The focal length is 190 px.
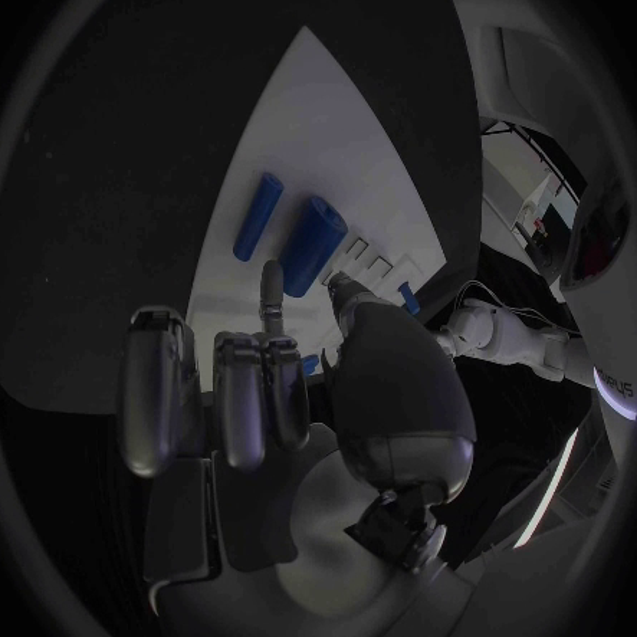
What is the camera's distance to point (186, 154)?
0.07 m

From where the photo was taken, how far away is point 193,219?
102mm

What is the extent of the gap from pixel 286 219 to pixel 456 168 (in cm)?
20.3

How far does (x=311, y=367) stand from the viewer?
0.37m

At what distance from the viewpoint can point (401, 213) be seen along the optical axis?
17.7cm

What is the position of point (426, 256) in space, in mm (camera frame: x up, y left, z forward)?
(77, -171, 273)

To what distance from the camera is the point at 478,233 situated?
32.2cm

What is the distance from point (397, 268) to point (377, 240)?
0.278ft

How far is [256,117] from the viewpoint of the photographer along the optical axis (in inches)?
2.98

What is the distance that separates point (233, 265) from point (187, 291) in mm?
45

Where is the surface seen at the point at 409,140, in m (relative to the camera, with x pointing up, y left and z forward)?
(0.113, -0.074, 0.119)

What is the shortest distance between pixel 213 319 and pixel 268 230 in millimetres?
94

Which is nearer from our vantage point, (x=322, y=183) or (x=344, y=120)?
(x=344, y=120)

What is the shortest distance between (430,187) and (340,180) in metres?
0.12

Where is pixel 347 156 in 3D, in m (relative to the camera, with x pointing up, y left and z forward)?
(0.088, -0.020, 0.112)

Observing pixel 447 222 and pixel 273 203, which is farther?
pixel 447 222

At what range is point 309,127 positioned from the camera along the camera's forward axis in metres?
0.09

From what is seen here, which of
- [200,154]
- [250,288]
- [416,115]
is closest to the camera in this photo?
[200,154]

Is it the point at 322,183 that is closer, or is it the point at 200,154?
the point at 200,154

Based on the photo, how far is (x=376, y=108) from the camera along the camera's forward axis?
9.3cm

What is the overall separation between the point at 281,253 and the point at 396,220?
122 millimetres

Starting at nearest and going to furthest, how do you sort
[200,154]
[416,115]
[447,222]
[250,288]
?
[200,154], [416,115], [250,288], [447,222]

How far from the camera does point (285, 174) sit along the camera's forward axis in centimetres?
10.6
